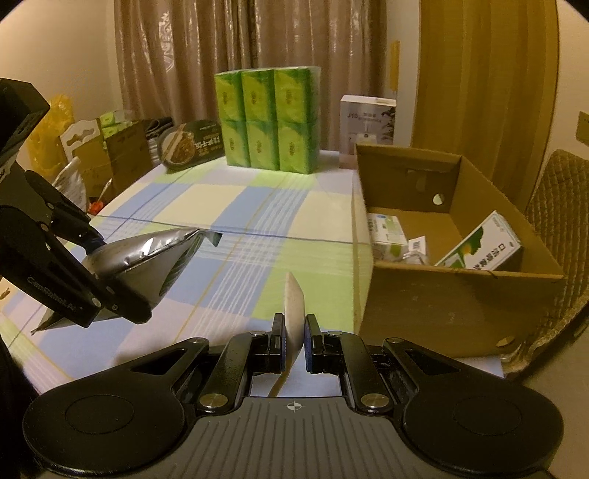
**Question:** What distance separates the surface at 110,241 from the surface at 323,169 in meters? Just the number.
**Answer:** 0.53

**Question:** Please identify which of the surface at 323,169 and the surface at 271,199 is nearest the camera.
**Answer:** surface at 271,199

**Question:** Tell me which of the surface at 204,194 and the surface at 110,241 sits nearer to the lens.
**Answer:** surface at 110,241

